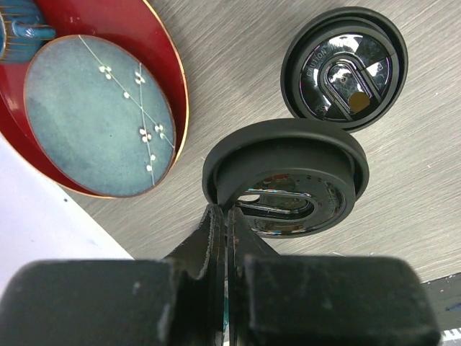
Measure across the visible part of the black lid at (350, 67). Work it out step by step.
Actual span ~ 8.4 cm
Edge pixels: (288, 51), (403, 82)
Span in pixels = sqrt((403 - 288)**2 + (82 - 51)**2) = 119 px
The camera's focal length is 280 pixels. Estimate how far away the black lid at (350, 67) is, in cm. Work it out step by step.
Distance from the camera = focal length * actual span / span in pixels = 280 * 8.4 / 119 = 19.8 cm
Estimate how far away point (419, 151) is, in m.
0.33
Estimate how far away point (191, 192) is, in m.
0.42
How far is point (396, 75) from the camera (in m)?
0.19
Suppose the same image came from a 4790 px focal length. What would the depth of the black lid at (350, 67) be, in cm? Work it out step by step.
Distance from the camera = focal length * actual span / span in pixels = 4790 * 8.4 / 119 = 338.1 cm
